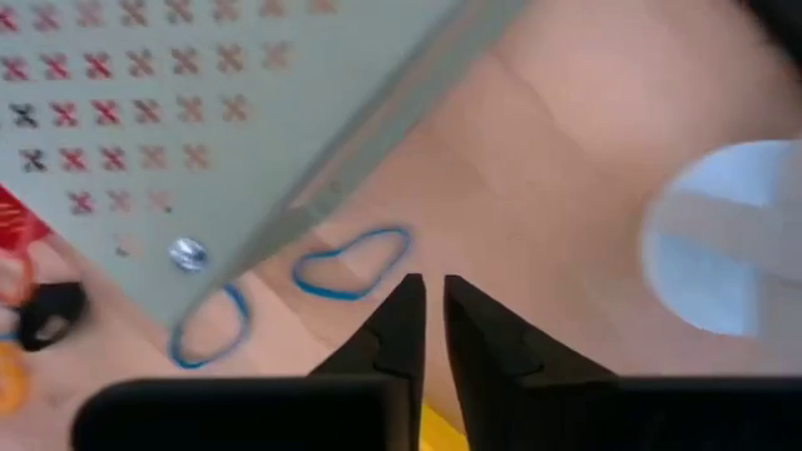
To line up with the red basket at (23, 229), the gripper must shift left.
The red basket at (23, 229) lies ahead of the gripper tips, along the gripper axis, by 0.089 meters.
